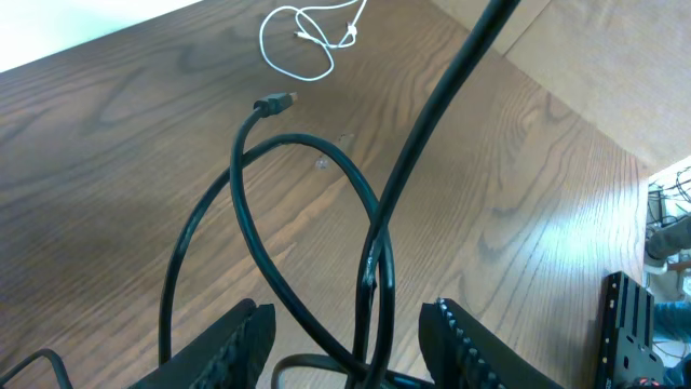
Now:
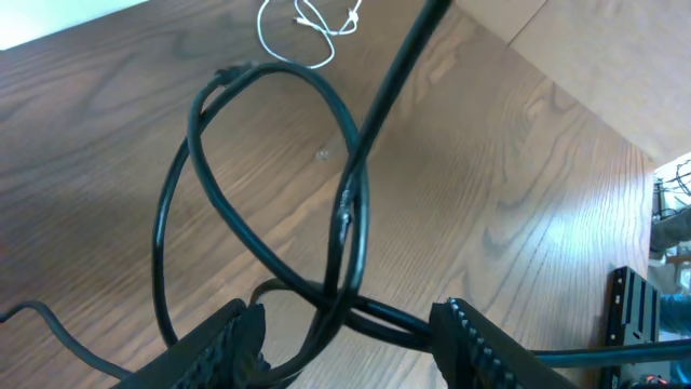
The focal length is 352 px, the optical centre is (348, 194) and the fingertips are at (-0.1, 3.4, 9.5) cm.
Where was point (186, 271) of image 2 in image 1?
[191, 275]
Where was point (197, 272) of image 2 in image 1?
[201, 276]
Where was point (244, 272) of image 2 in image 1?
[245, 277]
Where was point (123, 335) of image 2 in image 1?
[132, 335]
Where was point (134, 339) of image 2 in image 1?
[142, 339]
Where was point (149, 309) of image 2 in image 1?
[155, 314]
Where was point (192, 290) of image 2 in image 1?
[197, 292]
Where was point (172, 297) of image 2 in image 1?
[178, 299]
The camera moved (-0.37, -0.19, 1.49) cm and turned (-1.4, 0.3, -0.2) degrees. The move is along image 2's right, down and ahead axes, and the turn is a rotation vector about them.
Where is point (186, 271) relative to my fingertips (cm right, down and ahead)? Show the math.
Same point in image 1: (191, 275)
Lens distortion: small
Corrected for the turn = (191, 275) rotated by (1.4, -0.3, 0.2) degrees = (189, 266)
Disparity in y = 266 - 271 = -5 px, too small to triangulate
Estimated depth ≈ 31.8 cm
Right of the camera = (x - centre x) * depth / focal length = (186 - 348) * 31.8 / 352 = -14.6 cm
Down from the camera = (y - centre y) * depth / focal length = (271 - 194) * 31.8 / 352 = 7.0 cm
From the fingertips = (right, down, depth) - fingertips = (-14.6, 7.0, 31.8) - (-0.1, 3.4, 9.5) = (-14.5, 3.6, 22.3) cm
Would closing now pinch that exact spot? no
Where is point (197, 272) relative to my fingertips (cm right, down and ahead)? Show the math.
Same point in image 1: (201, 276)
Lens distortion: small
Corrected for the turn = (201, 276) rotated by (1.4, -0.3, 0.2) degrees = (199, 267)
Disparity in y = 267 - 272 = -5 px, too small to triangulate
Estimated depth ≈ 32.1 cm
Right of the camera ≈ -13.9 cm
Down from the camera ≈ 7.2 cm
From the fingertips = (right, down, depth) - fingertips = (-13.9, 7.2, 32.1) - (-0.1, 3.4, 9.5) = (-13.8, 3.8, 22.6) cm
Would closing now pinch that exact spot? no
